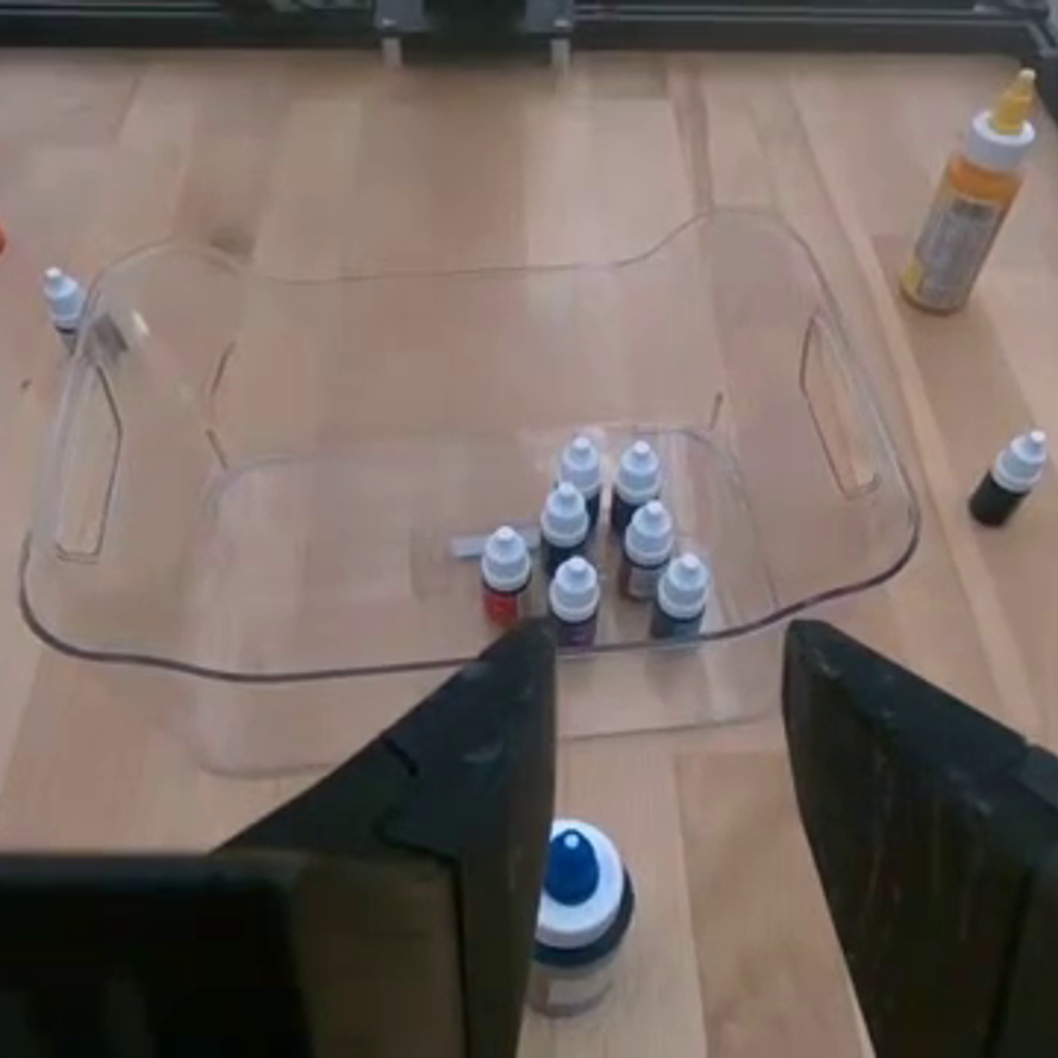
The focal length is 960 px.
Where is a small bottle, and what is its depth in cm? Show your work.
Position in the image: (980, 180)
Edge pixels: (926, 310), (1028, 72)
Size in pixels = √((1028 - 926)² + (310 - 72)²) = 259 px
Real size ≈ 11.5 cm
Depth = focal length × real size / size in pixels = 960 × 11.5 / 259 = 42.6 cm
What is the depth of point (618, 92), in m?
0.605
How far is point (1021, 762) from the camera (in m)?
0.071
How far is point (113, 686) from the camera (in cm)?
35.1
